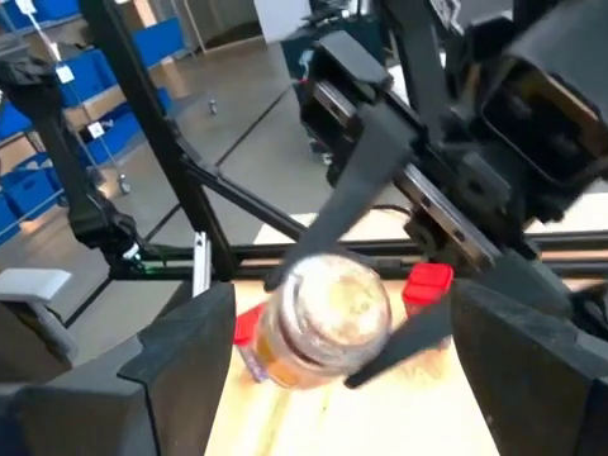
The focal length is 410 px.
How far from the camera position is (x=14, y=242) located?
3.303 meters

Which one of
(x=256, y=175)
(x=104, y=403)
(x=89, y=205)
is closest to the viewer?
(x=104, y=403)

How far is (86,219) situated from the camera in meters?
0.709

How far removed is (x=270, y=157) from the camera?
3201 mm

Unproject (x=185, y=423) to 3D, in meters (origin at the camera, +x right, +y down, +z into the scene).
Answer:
(-0.021, 0.035, 0.072)

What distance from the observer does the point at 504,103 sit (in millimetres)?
140

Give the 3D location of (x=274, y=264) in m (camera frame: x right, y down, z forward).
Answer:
(-0.050, 0.061, 0.690)

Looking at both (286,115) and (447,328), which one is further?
(286,115)

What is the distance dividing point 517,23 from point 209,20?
5720 millimetres

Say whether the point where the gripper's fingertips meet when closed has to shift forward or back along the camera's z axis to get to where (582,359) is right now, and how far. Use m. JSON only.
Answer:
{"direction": "back", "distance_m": 0.045}

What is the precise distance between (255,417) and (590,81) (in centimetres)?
47.1

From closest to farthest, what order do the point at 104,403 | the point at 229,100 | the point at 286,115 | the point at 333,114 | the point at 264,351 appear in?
the point at 104,403, the point at 264,351, the point at 333,114, the point at 286,115, the point at 229,100

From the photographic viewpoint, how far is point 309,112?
197 mm

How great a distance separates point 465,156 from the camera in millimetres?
156

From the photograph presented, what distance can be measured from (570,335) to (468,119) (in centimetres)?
10.6

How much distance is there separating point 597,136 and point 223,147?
3713 millimetres

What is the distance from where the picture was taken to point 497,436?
0.270 feet

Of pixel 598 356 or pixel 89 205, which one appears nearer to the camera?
pixel 598 356

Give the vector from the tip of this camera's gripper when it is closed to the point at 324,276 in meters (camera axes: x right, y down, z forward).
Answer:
(-0.003, -0.004, 0.017)

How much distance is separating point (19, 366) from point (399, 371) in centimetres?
61.8

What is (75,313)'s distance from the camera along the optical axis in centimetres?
219.1

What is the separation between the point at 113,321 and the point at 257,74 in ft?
13.079

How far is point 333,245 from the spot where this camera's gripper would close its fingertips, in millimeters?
43

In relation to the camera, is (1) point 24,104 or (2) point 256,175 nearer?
(1) point 24,104

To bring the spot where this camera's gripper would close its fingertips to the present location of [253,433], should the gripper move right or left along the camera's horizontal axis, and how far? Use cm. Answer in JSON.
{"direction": "left", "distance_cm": 6.6}

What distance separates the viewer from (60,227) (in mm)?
3295

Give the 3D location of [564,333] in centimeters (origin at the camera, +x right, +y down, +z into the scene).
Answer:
(4.7, 1.9, 7.3)
